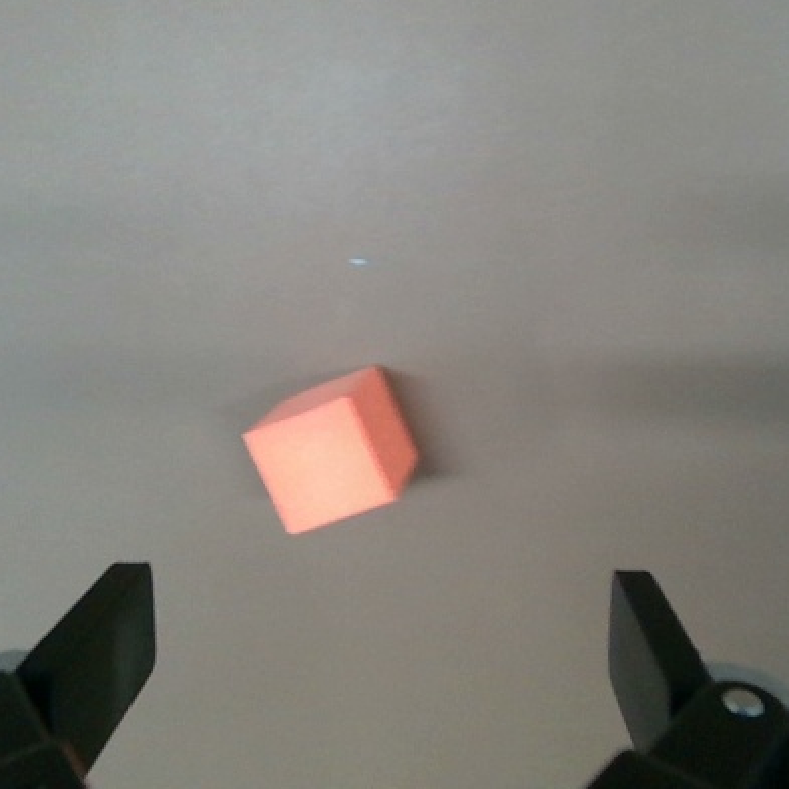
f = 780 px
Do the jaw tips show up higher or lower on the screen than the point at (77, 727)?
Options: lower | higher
higher
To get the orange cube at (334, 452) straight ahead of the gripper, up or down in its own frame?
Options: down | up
down
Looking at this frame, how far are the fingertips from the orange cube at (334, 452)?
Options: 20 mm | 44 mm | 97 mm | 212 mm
212 mm
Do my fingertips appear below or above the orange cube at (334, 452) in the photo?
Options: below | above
below
